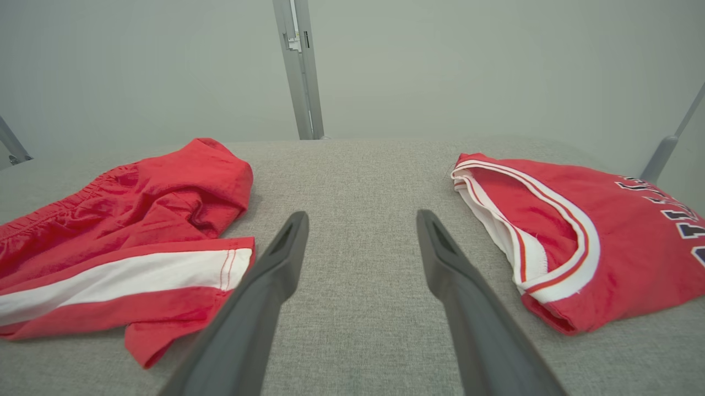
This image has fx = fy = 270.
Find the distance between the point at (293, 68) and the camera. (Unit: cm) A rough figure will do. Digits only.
63

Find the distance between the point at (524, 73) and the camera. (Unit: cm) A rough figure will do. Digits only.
62

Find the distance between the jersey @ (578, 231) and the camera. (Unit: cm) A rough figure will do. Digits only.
20

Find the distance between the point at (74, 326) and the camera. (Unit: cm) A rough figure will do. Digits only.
17

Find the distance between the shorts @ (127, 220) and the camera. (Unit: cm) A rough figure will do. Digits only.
22

